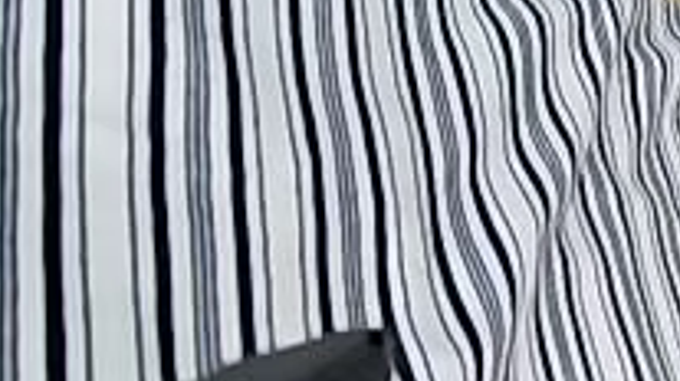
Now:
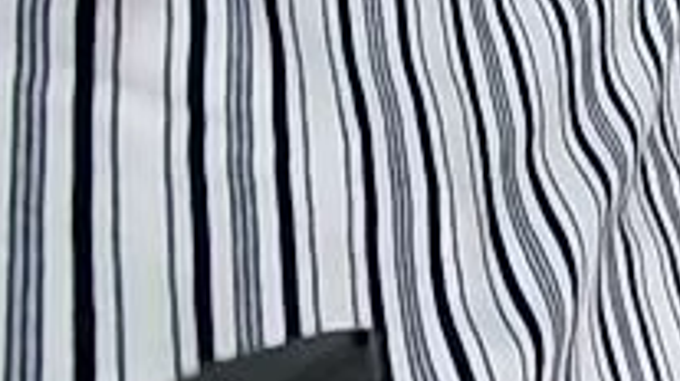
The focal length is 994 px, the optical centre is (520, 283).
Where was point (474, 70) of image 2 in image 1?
[420, 93]
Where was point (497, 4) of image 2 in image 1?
[443, 30]
